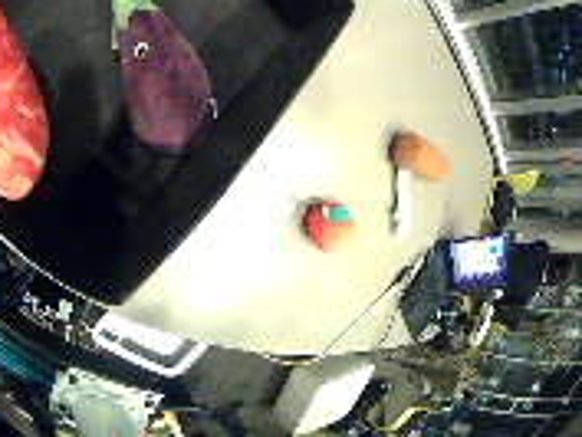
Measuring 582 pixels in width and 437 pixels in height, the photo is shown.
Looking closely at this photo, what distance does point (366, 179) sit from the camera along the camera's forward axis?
0.491 m

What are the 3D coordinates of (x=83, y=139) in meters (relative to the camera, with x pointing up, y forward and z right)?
(0.055, 0.216, -0.225)

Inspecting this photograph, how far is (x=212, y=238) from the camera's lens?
0.351 metres

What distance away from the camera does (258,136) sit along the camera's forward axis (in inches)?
7.53

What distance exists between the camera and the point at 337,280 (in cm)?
53.1

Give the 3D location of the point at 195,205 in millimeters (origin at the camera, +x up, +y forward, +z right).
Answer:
(6, 195, -74)

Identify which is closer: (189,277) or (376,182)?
(189,277)

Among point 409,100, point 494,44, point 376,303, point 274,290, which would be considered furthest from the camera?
point 494,44

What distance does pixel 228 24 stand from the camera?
239 millimetres

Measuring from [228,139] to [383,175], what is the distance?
393mm

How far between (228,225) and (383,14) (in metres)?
0.520

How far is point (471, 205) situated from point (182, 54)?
46.78 inches

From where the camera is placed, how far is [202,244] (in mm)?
346

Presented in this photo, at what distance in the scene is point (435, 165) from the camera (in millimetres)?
504

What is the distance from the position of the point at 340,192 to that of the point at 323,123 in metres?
0.134

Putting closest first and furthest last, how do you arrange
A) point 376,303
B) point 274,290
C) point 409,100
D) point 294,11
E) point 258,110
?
point 258,110, point 294,11, point 274,290, point 409,100, point 376,303

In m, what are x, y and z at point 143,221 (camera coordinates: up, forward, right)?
(-0.016, 0.245, -0.148)

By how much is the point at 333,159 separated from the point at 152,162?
11.29 inches

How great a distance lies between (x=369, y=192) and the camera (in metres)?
0.510

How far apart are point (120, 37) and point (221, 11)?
0.469ft

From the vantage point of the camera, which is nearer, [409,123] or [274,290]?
[274,290]

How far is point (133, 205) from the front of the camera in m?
0.272

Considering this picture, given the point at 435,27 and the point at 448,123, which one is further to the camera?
the point at 448,123
